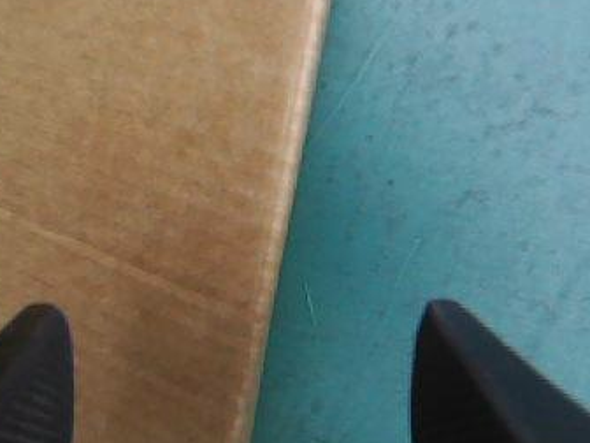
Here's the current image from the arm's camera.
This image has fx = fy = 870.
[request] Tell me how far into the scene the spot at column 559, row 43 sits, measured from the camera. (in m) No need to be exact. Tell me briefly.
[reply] It's about 0.25 m away.
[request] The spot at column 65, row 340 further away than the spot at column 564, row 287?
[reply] nope
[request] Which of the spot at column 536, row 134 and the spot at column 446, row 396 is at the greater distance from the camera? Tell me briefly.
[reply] That would be the spot at column 536, row 134.
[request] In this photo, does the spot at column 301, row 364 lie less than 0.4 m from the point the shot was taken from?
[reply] yep
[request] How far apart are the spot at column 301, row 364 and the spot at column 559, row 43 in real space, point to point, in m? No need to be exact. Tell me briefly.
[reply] Approximately 0.12 m.
